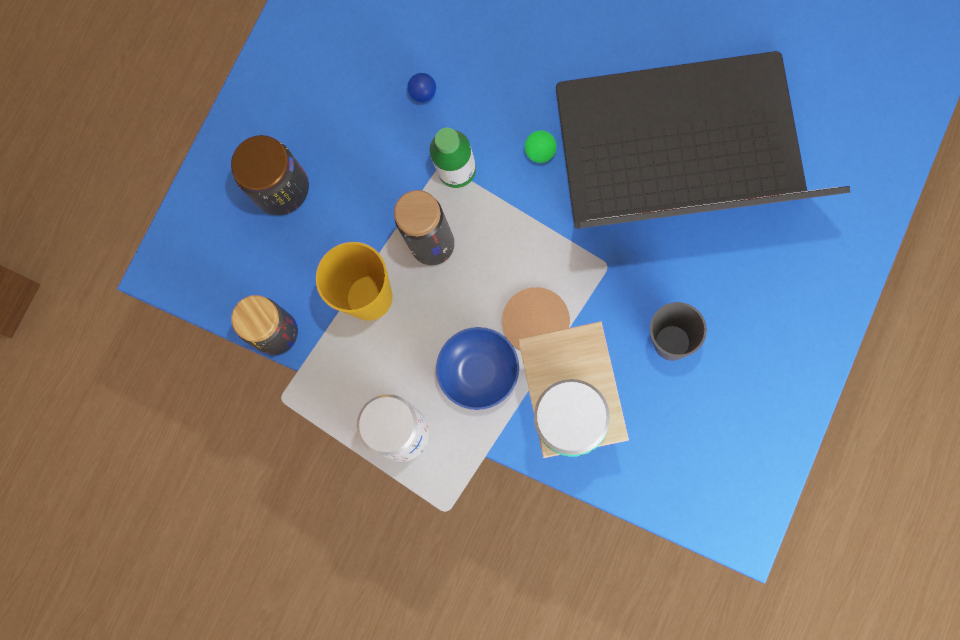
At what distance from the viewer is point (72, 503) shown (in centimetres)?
211.7

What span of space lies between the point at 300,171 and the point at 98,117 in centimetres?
109.6

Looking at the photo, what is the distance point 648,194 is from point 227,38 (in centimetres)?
128.0

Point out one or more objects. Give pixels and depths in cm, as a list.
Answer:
- ball [540,146]: 138.5 cm

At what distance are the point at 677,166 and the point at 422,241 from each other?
0.363 metres

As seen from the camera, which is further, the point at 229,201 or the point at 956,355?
the point at 956,355

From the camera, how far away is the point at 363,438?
125.6cm

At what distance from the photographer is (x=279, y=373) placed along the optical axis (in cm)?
213.3

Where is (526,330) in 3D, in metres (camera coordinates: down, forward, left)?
(0.014, 1.373, -0.061)

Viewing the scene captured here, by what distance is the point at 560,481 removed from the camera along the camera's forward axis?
133.3cm

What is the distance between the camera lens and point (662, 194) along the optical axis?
4.545ft

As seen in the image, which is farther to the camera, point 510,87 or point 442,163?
point 510,87

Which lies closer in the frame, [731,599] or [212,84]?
[731,599]

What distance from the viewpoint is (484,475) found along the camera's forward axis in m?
2.051

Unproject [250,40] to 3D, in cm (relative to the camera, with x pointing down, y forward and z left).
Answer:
(-40.0, 150.3, 32.8)

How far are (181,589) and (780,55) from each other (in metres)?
1.477

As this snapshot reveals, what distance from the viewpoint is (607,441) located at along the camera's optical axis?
3.934 ft

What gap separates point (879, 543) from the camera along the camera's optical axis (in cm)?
195.7
